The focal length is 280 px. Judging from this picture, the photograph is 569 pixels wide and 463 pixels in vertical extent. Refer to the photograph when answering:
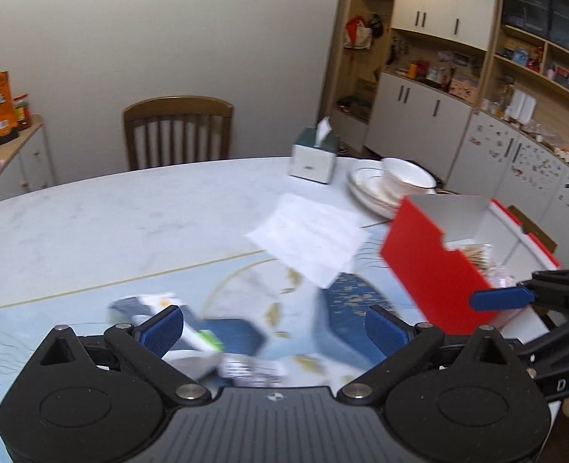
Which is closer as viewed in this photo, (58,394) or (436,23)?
(58,394)

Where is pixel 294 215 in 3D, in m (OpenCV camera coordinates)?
(0.017, -0.027, 0.477)

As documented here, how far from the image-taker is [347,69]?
270.0 centimetres

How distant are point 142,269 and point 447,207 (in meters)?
0.481

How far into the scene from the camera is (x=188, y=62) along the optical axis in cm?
94.9

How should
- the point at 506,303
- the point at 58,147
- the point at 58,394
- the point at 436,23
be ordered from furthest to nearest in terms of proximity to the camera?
the point at 436,23 > the point at 58,147 > the point at 506,303 > the point at 58,394

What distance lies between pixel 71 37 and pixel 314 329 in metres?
1.213

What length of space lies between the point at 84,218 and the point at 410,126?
7.908 feet

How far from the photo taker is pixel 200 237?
15.83 inches

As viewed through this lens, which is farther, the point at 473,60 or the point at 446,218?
the point at 473,60

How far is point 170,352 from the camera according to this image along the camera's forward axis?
0.618ft

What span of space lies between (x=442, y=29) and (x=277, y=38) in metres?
1.569

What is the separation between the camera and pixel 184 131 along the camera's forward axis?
43.34 inches

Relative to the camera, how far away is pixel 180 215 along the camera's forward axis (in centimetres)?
43.6

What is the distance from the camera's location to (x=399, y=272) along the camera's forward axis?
0.389 m

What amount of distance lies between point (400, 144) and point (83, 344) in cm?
260.1

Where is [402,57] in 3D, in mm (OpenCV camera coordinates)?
(1156, -1689, 2214)

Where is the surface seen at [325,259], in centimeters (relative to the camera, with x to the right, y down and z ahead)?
(5.8, 4.0, 40.2)

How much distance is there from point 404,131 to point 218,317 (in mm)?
2418

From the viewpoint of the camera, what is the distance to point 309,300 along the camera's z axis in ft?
1.121

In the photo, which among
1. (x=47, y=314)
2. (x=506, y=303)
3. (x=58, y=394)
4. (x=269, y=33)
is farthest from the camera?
(x=269, y=33)

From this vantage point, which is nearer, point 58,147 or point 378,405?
point 378,405

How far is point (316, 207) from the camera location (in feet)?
1.678
